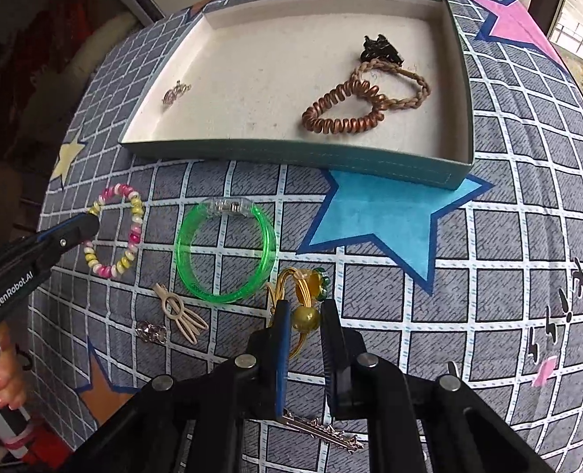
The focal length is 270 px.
Is it the point at 94,176 or the point at 493,61 that's closer to the camera?
Answer: the point at 493,61
What's the camera's distance to the point at 418,408?
Answer: 57 mm
How far into the scene is the point at 246,106, counting from the camera?
Answer: 214 mm
